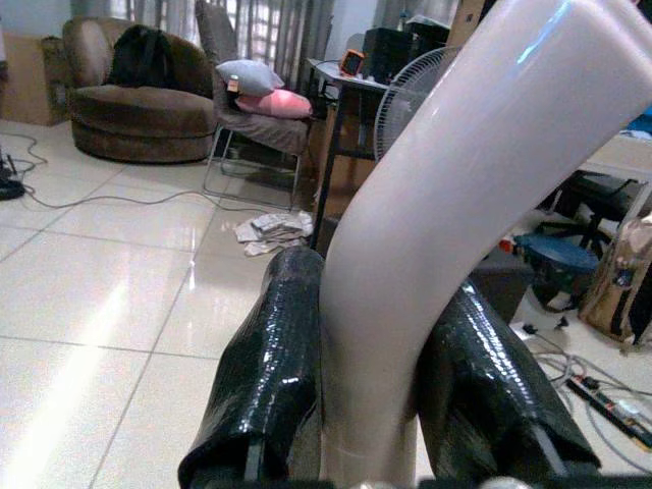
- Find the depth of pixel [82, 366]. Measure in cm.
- 91.4 cm
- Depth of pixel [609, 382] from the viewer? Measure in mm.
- 1235 mm
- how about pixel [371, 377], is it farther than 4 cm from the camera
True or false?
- True
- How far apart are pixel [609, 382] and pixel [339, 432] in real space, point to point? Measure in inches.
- 58.6 in
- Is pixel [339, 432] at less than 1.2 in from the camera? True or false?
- False
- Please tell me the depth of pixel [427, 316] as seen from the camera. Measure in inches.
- 2.5 in
